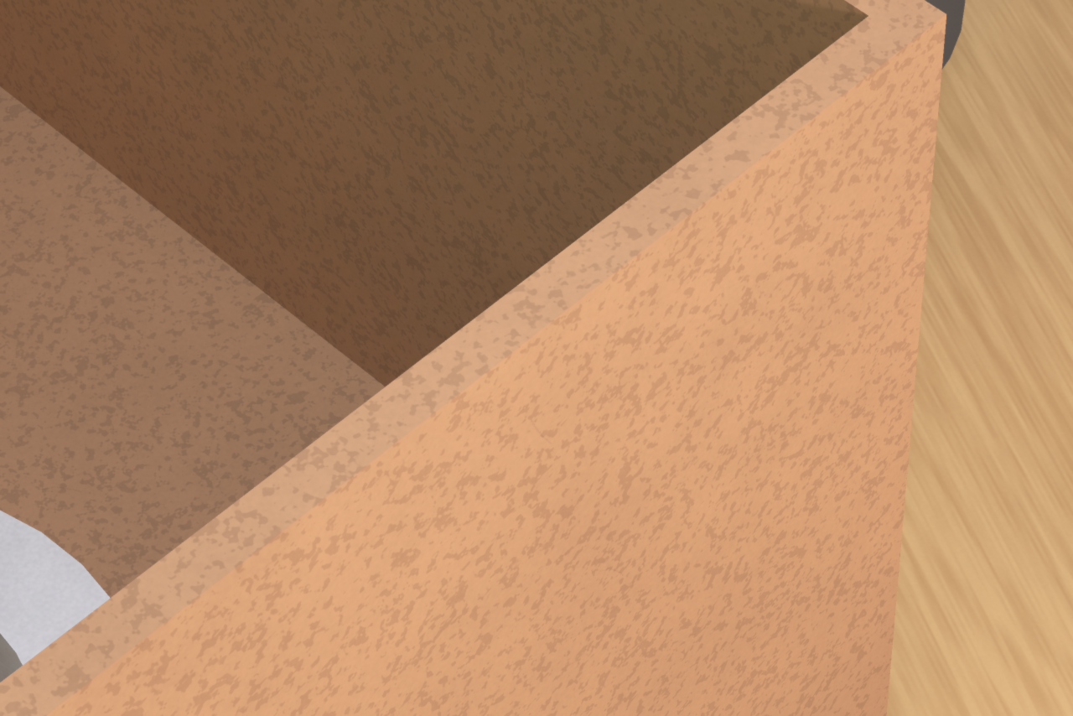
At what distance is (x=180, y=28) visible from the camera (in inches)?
23.86

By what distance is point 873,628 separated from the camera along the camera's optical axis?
550 millimetres

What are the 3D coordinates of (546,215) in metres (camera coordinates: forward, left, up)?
(0.547, -0.002, 0.023)

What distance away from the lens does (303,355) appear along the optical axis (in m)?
0.635

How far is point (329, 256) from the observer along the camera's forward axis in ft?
2.018

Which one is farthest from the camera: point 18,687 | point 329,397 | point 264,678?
point 329,397

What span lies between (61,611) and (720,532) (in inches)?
4.50

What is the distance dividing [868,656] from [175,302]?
161 millimetres

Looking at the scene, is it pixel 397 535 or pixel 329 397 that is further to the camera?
pixel 329 397

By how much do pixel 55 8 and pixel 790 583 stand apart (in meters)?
0.204

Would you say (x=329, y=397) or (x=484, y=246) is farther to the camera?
(x=329, y=397)

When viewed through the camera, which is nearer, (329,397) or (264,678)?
(264,678)

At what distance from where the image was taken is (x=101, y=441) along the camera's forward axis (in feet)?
2.045

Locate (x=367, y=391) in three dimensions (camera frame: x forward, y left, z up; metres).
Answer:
(0.629, 0.031, -0.006)

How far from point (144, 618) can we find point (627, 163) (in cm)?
15.1

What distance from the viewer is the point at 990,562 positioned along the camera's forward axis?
604mm

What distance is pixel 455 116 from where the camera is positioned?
55.0cm

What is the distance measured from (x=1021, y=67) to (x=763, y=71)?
0.215 m

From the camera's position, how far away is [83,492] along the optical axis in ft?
2.021

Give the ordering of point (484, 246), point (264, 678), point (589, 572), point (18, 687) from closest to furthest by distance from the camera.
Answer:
point (18, 687), point (264, 678), point (589, 572), point (484, 246)

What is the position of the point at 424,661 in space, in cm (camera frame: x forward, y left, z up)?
(44.3, 1.4, -3.9)

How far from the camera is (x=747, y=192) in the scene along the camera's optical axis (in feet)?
1.435

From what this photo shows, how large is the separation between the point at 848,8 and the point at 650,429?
61mm
